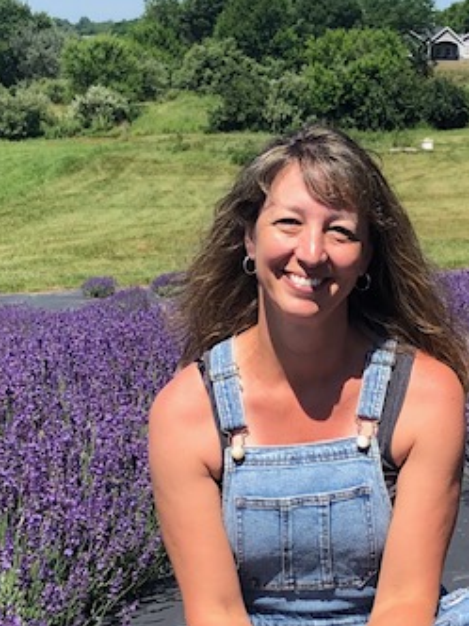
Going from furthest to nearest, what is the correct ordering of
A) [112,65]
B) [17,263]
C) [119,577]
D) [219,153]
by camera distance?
[112,65]
[219,153]
[17,263]
[119,577]

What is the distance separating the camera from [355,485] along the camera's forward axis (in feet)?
6.99

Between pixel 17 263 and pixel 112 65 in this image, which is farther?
pixel 112 65

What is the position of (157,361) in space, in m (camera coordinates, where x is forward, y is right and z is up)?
(4.35, -0.29, -0.18)

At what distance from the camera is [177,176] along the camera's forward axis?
2859 centimetres

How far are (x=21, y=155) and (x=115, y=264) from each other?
18.2 metres

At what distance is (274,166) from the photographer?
7.17 ft

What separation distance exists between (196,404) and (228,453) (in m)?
0.11

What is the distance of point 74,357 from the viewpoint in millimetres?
4351

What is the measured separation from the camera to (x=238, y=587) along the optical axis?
213 centimetres

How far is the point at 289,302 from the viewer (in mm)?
2110

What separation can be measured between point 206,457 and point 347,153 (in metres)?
0.62

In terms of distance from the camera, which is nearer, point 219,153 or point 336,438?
point 336,438

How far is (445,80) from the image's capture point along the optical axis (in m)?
44.9

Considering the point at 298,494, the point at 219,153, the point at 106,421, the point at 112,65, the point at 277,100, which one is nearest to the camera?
the point at 298,494

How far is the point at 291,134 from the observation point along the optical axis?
88.5 inches

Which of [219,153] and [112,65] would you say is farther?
[112,65]

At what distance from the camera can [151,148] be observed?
33968mm

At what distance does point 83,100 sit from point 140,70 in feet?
55.9

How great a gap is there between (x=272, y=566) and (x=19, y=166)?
98.3 ft

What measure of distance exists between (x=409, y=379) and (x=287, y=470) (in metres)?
0.29

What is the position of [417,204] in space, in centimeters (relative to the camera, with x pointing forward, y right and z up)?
(2268, 357, 212)

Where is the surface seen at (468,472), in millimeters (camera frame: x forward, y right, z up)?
(4215, 858, -585)
